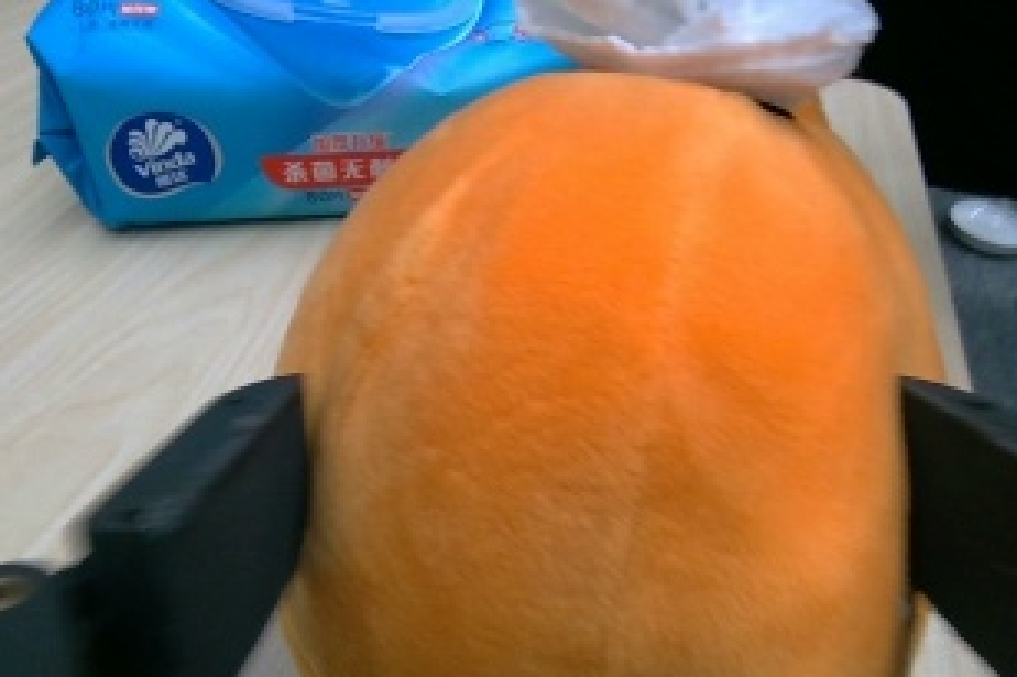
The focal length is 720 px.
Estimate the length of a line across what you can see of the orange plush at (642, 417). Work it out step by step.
True size ≈ 7.1 cm
Edges: (308, 417), (896, 417)
Size in pixels = 896 − 308 = 588 px
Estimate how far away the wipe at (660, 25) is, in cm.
10.9
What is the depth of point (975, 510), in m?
0.08
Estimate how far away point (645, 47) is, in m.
0.10
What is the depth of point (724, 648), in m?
0.07
